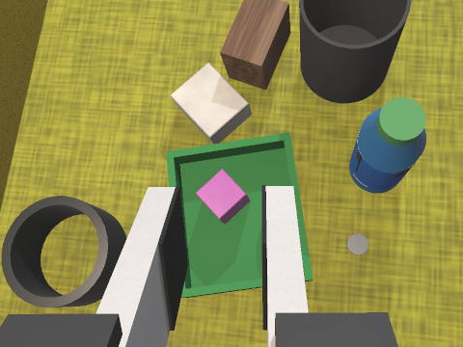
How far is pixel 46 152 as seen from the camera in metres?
0.486

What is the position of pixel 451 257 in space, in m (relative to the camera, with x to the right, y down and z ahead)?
(0.188, 0.072, 0.406)

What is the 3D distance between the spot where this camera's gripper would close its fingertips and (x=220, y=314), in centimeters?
32.3

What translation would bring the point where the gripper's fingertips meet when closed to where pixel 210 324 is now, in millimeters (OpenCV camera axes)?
(-16, 117, 303)

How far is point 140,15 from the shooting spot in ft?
1.672

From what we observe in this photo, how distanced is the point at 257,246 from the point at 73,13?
31.3 centimetres

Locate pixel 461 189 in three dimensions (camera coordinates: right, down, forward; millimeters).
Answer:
(202, 14, 418)

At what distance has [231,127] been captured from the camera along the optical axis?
452 millimetres

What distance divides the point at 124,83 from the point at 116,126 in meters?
0.046

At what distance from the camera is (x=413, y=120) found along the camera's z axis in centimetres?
31.4

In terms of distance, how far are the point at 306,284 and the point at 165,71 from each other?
0.248 metres

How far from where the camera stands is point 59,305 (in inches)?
15.61

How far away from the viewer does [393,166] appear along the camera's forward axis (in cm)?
34.4

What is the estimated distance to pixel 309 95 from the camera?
0.461 m

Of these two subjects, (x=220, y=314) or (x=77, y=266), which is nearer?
(x=220, y=314)

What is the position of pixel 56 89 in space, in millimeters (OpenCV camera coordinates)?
(-177, -85, 502)

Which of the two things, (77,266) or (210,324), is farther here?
(77,266)

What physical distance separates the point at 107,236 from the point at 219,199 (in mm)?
96

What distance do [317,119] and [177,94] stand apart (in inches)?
5.18

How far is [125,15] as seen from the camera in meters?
0.512

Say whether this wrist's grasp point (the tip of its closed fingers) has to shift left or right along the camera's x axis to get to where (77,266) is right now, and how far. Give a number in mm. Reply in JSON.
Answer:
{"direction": "left", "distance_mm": 139}

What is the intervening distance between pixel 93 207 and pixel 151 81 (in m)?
0.145

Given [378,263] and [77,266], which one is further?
[77,266]

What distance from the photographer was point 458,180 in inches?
16.56
